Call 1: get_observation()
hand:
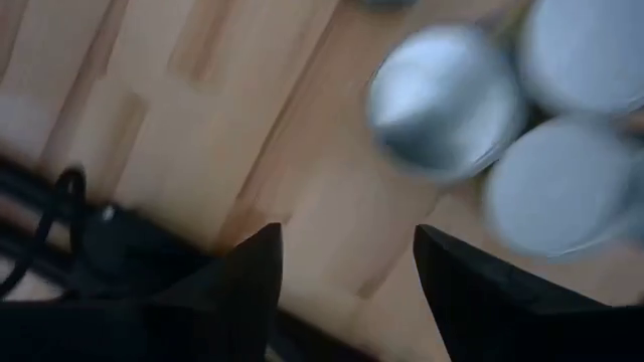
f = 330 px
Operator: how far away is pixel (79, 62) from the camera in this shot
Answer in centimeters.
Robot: Approximately 24.4 cm.
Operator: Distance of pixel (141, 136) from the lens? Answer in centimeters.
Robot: It's roughly 25.5 cm from the lens.
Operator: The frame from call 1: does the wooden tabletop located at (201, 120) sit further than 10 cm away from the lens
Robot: yes
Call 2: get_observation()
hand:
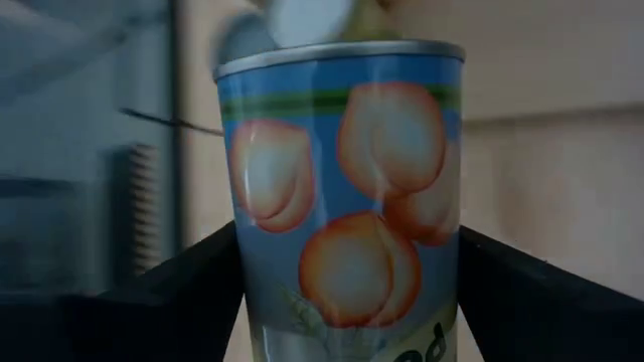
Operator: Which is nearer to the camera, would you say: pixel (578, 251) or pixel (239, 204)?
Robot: That would be pixel (239, 204).
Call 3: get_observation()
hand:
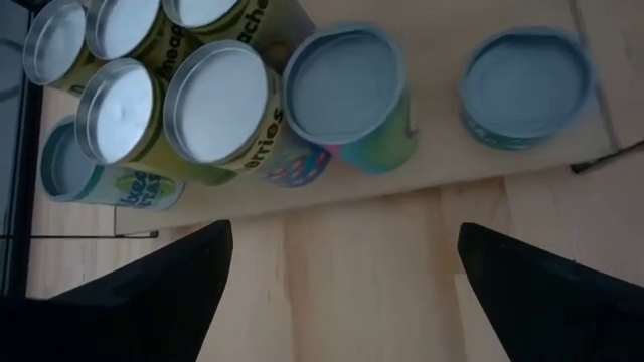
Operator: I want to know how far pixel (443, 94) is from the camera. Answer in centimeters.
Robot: That's 24.1 cm.
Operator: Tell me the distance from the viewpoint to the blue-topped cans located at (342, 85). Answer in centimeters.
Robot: 17.5 cm or so.
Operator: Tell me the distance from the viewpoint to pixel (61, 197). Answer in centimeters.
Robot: Close to 23.5 cm.
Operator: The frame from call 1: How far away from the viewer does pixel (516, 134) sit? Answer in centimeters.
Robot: Roughly 15.3 cm.
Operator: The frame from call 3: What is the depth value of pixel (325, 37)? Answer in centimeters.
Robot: Its depth is about 17.9 cm.
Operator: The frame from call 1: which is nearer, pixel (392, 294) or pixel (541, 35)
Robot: Pixel (541, 35).
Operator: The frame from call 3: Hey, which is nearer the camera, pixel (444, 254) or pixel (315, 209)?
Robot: That's pixel (444, 254).
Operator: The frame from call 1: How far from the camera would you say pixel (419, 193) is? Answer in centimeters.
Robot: Around 25.9 cm.
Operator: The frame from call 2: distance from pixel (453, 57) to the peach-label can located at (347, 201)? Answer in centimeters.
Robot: ~4.0 cm
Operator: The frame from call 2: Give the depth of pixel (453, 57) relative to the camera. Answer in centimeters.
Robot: I'd say 7.2 cm.
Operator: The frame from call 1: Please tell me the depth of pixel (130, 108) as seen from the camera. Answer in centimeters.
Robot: About 25.0 cm.
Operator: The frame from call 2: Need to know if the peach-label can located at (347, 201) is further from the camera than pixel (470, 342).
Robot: no
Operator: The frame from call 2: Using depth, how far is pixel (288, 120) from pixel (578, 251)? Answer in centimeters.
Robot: 28.0 cm
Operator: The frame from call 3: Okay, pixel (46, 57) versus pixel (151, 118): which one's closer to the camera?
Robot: It looks like pixel (151, 118) is nearer.
